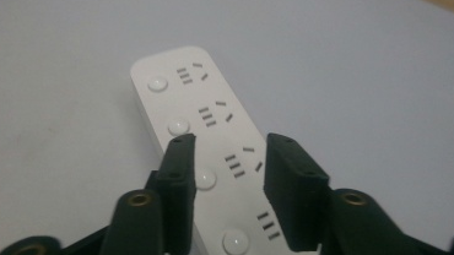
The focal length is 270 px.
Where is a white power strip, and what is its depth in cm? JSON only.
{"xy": [188, 101], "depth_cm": 19.6}
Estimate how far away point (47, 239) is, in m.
0.063
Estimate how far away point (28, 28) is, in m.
0.268
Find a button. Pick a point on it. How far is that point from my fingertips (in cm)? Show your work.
Where the fingertips would meet: pixel (223, 153), depth ≈ 11.2 cm
Button: pixel (236, 239), depth ≈ 14.9 cm
Ahead = object depth − fingertip depth = 14.9 − 11.2 = 3.7 cm
Right of the fingertips ≈ 1.0 cm
Down from the fingertips ≈ 5.0 cm
Distance = √(ahead² + right² + down²) = √(3.7² + 1.0² + 5.0²) = 6.3 cm
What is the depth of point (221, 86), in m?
0.204
